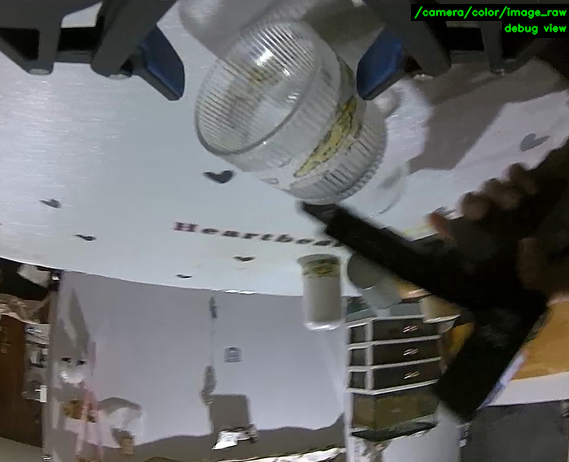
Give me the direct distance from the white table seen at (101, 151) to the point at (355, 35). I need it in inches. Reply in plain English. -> The real-world distance between the white table seen at (101, 151) and the point at (355, 35) is approximately 8.5 inches.
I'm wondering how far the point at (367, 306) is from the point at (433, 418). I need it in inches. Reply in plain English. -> From the point at (433, 418) to the point at (367, 306) it is 23.5 inches.
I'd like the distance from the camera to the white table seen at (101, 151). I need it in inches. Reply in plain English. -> The camera sees the white table seen at (101, 151) at a depth of 10.6 inches.
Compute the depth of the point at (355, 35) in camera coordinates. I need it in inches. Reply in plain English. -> Seen from the camera, the point at (355, 35) lies at a depth of 6.8 inches.
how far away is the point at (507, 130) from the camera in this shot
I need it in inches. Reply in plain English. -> Along the camera's viewing axis, the point at (507, 130) is 9.9 inches out.
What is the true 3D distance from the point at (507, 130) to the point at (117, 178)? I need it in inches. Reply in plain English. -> The distance separating the point at (507, 130) and the point at (117, 178) is roughly 13.6 inches.
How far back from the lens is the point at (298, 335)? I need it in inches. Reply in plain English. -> The point at (298, 335) appears at a camera distance of 56.9 inches.
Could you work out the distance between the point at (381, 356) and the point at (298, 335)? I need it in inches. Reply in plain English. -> The distance of the point at (381, 356) from the point at (298, 335) is about 13.6 inches.
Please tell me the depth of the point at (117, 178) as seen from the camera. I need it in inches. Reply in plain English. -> The point at (117, 178) appears at a camera distance of 12.3 inches.
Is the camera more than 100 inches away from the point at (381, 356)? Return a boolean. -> False
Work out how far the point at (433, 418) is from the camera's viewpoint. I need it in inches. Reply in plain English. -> Relative to the camera, the point at (433, 418) sits at a depth of 51.7 inches.
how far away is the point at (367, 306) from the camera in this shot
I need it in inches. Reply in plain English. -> From where the picture was taken, the point at (367, 306) is about 54.5 inches away.
